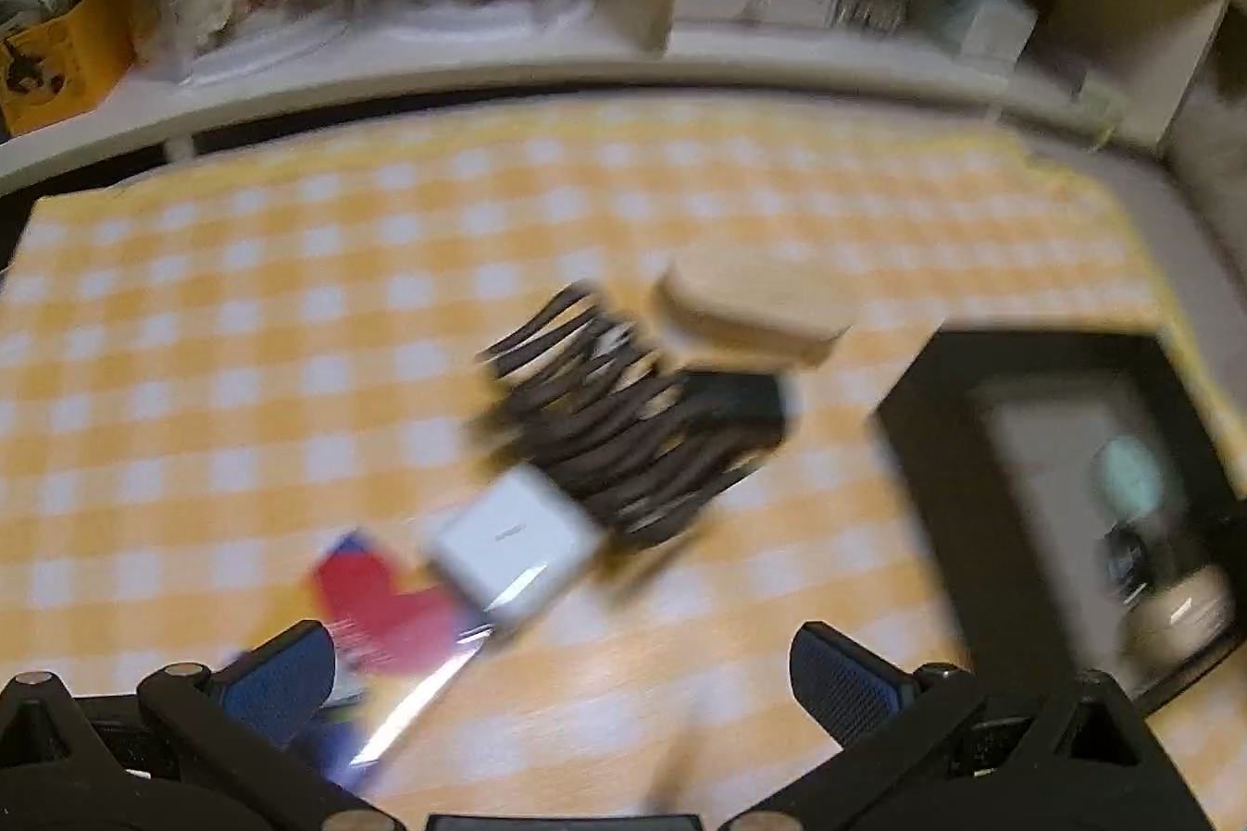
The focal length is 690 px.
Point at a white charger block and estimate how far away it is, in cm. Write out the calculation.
Location: (519, 544)
Endpoints: (465, 596), (565, 496)
Apparent span = √((565 - 465)² + (596 - 496)²) = 141 px
True span ≈ 4.8 cm
Depth = focal length · true span / apparent span = 690 · 4.8 / 141 = 23.5 cm
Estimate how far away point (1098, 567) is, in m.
0.28
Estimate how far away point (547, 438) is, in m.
0.23
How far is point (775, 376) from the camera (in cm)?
27.9
